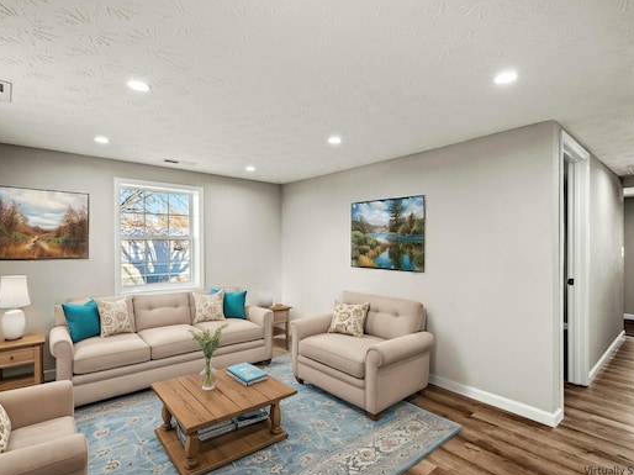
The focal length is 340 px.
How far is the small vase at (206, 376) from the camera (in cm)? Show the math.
Opposite edges: (210, 365), (210, 390)
Real size ≈ 19.8 cm
Size in pixels = 390 − 365 = 25 px
Depth = focal length × real size ÷ size in pixels = 340 × 19.8 ÷ 25 = 269.3 cm
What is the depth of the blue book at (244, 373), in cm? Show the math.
Opposite edges: (226, 369), (267, 376)
Real size ≈ 34.6 cm
Size in pixels = √((267 − 226)² + (376 − 369)²) = 42 px
Depth = focal length × real size ÷ size in pixels = 340 × 34.6 ÷ 42 = 280.1 cm
